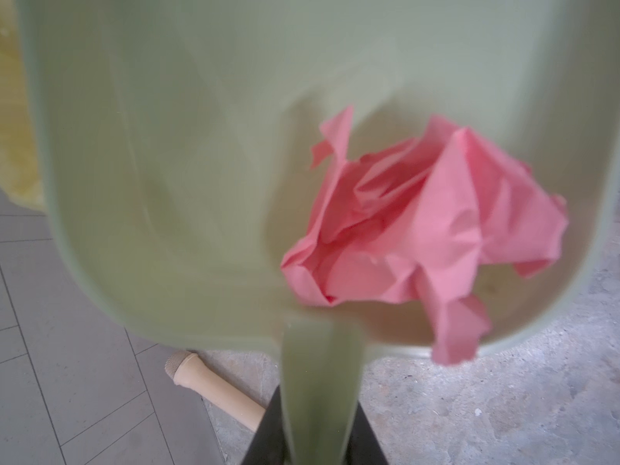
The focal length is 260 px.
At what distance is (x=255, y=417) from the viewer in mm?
373

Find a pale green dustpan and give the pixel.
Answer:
(190, 161)

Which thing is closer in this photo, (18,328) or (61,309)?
(18,328)

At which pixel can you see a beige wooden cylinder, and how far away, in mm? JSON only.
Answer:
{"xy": [211, 386], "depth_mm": 391}

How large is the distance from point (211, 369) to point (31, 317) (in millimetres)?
249

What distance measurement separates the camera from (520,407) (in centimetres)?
29.1

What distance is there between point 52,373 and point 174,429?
0.206 meters

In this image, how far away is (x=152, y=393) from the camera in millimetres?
424

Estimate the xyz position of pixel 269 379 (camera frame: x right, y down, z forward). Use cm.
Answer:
(-6.3, 21.5, 39.5)

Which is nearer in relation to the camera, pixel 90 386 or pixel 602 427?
pixel 602 427

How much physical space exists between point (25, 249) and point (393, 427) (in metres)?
0.561

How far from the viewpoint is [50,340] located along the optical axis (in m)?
0.344

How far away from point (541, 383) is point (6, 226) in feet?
2.305

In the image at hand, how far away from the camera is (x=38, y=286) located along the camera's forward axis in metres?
0.356

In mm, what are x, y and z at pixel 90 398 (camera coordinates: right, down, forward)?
(-312, 220, 355)

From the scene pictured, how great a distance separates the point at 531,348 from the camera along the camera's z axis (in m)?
0.286

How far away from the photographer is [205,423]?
481mm

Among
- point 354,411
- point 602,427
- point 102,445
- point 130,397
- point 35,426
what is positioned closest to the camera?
point 354,411

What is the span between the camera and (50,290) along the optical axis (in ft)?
1.201
